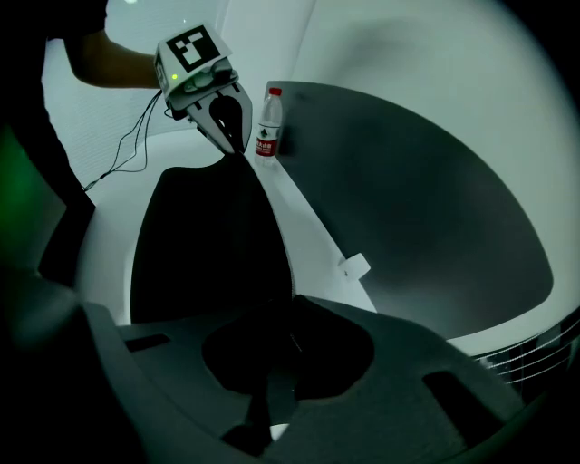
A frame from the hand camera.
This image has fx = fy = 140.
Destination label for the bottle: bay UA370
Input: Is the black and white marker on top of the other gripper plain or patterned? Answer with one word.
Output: Patterned
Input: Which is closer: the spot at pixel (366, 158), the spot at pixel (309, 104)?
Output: the spot at pixel (366, 158)
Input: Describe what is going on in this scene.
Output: A person in dark clothing stands at the left near a white table, by a gripper with a black and white square marker on it. A clear bottle with a red cap stands on the table, and a large black item lies in front of the camera. A dark grey panel or surface is on the right, and parts of the camera's own gripper fill the bottom of the view.
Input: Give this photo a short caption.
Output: Gripper beside a bottle on a white table
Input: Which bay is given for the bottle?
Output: Bay UA370
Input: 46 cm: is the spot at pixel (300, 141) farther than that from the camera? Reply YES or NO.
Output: NO.
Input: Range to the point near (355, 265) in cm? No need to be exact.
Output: 21 cm, roughly.
